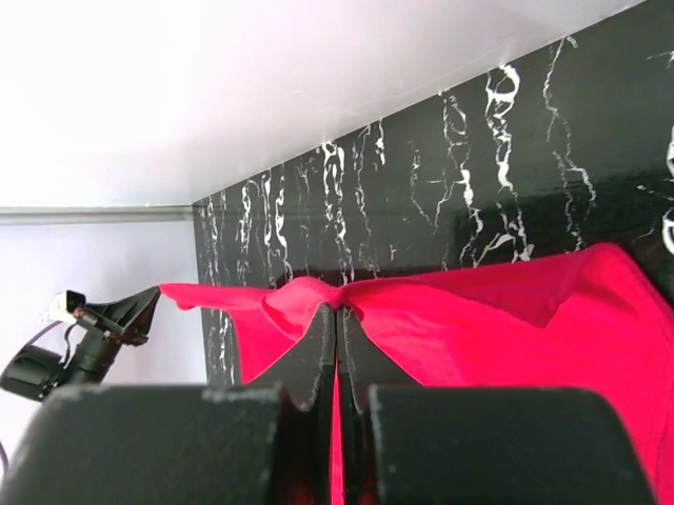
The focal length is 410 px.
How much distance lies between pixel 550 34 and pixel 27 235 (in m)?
0.86

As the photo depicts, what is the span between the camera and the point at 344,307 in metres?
0.14

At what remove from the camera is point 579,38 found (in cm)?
25.7

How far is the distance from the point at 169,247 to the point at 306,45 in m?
0.73

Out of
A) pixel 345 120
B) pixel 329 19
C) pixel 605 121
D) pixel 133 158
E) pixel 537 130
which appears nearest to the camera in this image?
pixel 329 19

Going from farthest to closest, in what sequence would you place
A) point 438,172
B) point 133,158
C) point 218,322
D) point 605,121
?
point 218,322 → point 133,158 → point 438,172 → point 605,121

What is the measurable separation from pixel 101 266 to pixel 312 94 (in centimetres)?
67.0

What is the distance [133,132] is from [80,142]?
0.199 feet

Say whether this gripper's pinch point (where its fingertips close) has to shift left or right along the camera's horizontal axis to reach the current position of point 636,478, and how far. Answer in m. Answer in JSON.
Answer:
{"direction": "right", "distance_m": 0.023}

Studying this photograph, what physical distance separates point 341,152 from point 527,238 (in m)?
0.23

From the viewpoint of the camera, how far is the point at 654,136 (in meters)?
0.23

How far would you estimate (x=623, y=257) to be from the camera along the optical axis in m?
0.24

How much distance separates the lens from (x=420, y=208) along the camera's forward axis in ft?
1.22

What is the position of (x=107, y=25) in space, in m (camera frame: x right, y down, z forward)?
(-0.120, -0.120, 0.210)

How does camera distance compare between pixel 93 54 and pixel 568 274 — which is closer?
pixel 93 54

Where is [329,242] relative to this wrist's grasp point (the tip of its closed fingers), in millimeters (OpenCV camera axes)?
(-13, -36, 339)

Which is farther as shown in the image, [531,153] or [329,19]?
[531,153]

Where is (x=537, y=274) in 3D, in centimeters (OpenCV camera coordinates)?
(13.7, 1.2, 28.6)

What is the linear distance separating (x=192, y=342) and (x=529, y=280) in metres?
0.78

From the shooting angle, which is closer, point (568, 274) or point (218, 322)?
point (568, 274)

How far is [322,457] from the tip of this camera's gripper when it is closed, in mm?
94

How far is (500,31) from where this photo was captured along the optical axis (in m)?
0.25

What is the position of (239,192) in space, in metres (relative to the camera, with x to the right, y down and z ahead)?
(-0.167, -0.107, 0.679)

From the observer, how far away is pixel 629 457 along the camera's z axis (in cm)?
3.1

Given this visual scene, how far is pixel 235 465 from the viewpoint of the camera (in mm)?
30

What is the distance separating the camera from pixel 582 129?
0.26 meters

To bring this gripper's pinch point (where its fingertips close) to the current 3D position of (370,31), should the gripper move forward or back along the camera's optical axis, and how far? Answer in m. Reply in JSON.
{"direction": "forward", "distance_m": 0.096}
